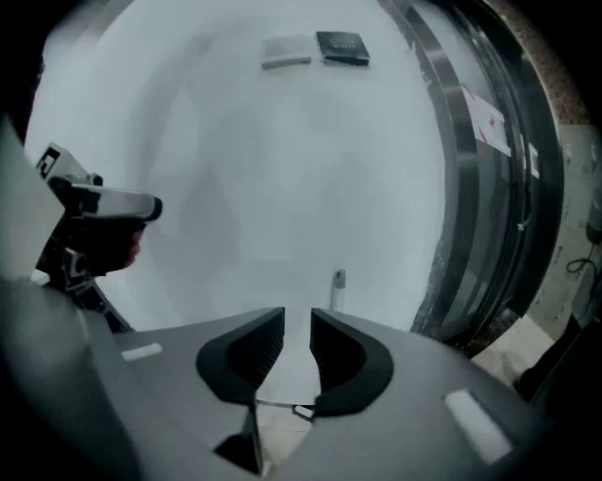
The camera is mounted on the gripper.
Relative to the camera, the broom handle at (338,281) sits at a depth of 0.250m.
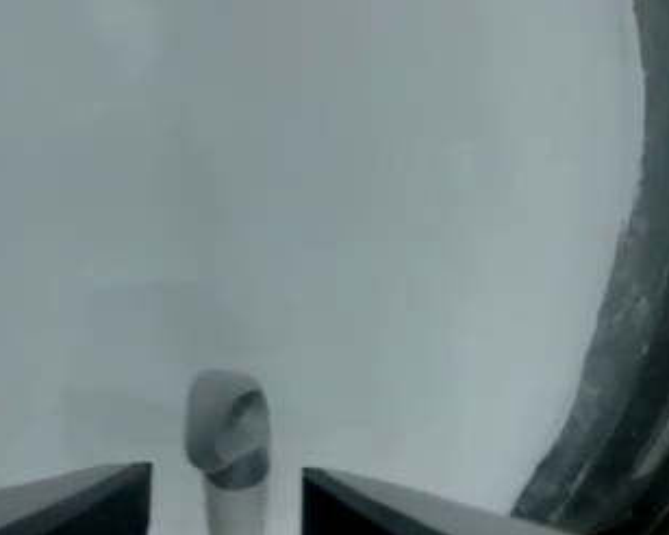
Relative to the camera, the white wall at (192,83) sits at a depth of 0.122m.
